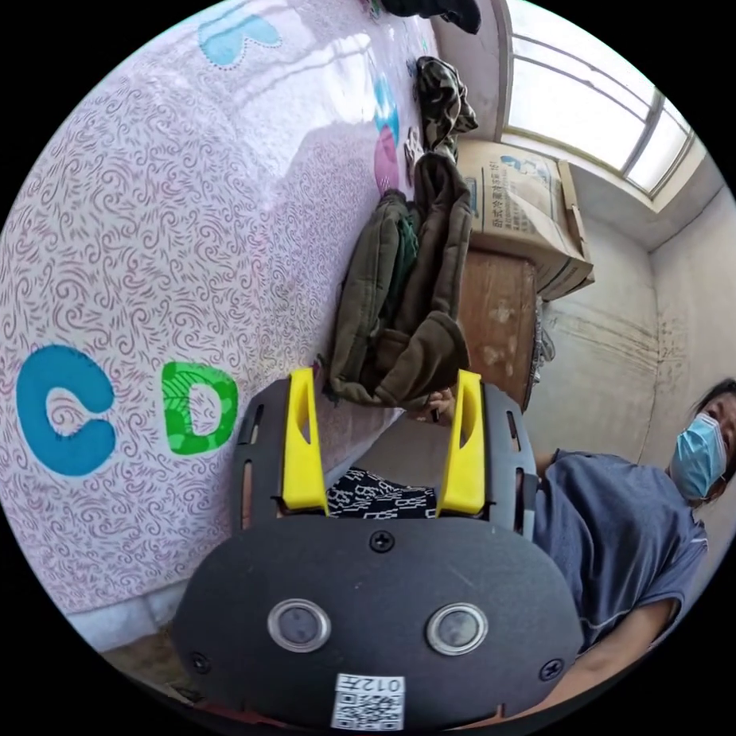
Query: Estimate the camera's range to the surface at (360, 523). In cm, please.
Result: Depth: 4.9 centimetres.
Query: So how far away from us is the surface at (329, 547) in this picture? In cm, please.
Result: It's roughly 4.4 centimetres from the lens.
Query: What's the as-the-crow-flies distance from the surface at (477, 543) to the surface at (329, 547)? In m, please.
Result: About 0.037 metres, straight-line.
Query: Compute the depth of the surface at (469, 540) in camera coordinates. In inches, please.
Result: Close to 1.7 inches.
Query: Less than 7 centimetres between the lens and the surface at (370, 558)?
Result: Yep.
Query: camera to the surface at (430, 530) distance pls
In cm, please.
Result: It's roughly 4.6 centimetres from the lens.
